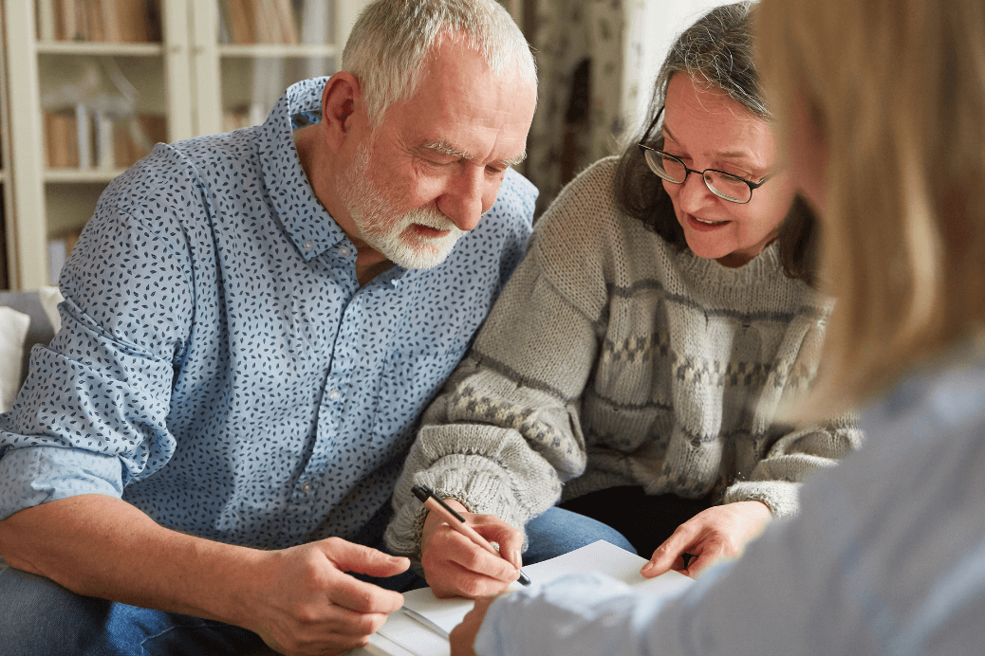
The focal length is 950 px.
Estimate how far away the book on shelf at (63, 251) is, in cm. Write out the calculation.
Opposite edges: (77, 227), (50, 284)
Real size ~ 22.0 cm
Apparent size = sqrt((77 - 50)**2 + (284 - 227)**2) = 63 px
Distance = focal length * real size / apparent size = 950 * 22.0 / 63 = 331.7 cm
